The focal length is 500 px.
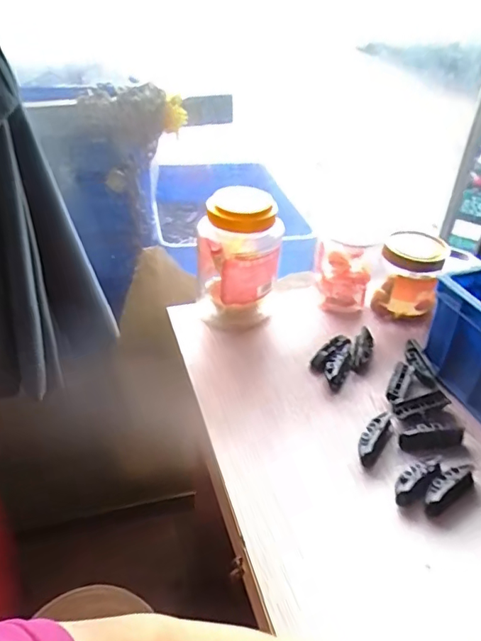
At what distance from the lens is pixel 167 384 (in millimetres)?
1166

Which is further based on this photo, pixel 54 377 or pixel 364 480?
pixel 54 377

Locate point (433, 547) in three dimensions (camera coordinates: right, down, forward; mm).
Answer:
(171, 202, 440)

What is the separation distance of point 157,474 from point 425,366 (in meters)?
0.85

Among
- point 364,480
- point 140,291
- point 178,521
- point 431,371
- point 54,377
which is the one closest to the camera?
point 364,480

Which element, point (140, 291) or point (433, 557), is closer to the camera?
point (433, 557)

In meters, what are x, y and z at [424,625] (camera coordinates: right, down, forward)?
(0.145, 0.239, 0.389)

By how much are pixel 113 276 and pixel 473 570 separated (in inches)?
34.16

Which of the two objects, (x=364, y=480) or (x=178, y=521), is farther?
(x=178, y=521)

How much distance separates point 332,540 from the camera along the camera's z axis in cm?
44.1

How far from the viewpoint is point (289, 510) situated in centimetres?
46.1

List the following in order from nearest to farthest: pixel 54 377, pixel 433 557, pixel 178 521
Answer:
pixel 433 557
pixel 54 377
pixel 178 521

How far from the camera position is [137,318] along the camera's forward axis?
3.539 feet

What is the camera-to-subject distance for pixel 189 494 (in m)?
1.26

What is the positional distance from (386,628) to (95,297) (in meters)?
0.56

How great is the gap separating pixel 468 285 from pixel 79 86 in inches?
31.20

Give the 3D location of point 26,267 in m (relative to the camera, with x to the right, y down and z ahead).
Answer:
(-0.285, -0.070, 0.662)

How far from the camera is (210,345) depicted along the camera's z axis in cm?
67.8

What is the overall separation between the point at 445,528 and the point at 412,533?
0.03 meters

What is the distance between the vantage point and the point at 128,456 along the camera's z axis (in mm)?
1263

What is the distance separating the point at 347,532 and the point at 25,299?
535mm

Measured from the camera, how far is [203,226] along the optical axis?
2.120 feet

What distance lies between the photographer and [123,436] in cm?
125.4
